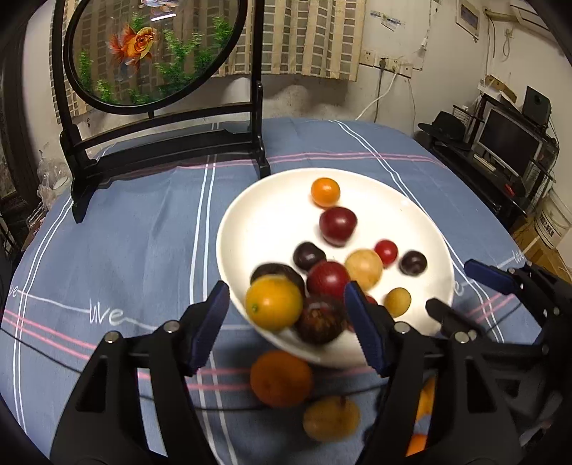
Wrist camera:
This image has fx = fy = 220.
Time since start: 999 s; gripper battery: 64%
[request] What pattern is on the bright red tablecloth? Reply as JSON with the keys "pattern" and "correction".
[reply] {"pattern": "stripes", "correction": "The tablecloth is blue, not bright red."}
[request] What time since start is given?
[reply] 999 s
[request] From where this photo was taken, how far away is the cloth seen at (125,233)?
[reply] Roughly 232 mm from the viewpoint.
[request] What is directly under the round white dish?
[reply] A striped cloth
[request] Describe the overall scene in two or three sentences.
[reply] A robot's black gripper fingers reach over a table covered with a blue striped cloth, where a round white dish holds an assortment of fruit-like objects. More of these objects lie on the cloth near the gripper. In the background are a black-framed round piece on a stand, a pale wall and a dark stand holding a screen.
